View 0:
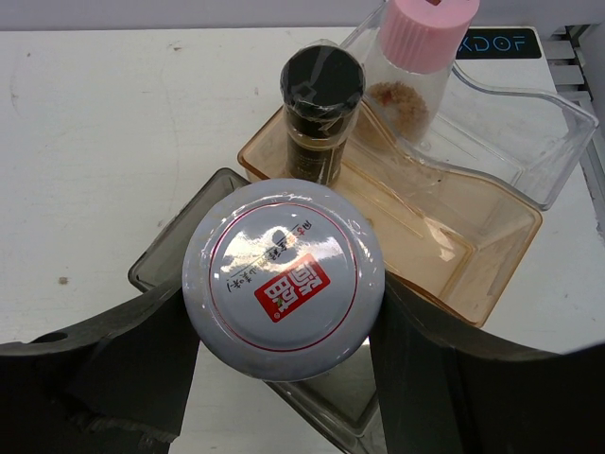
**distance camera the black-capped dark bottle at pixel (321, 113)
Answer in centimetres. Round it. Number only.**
17

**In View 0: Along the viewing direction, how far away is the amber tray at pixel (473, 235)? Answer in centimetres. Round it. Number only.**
26

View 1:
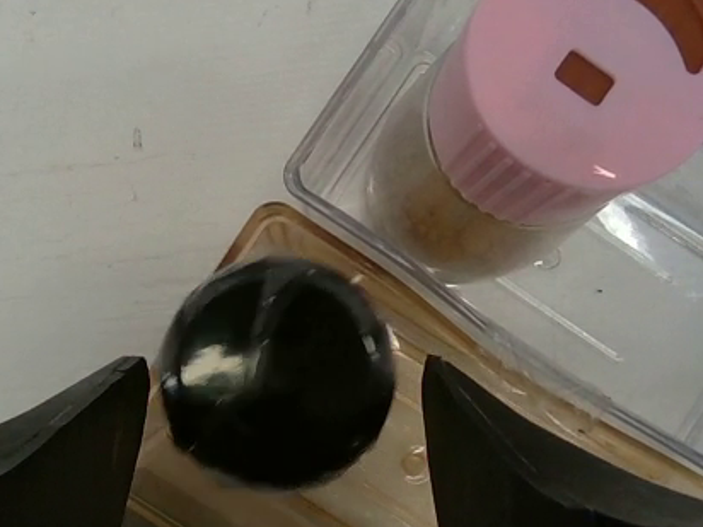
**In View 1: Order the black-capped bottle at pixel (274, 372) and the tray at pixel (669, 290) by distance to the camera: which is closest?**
black-capped bottle

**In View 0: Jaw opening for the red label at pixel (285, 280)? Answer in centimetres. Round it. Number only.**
1

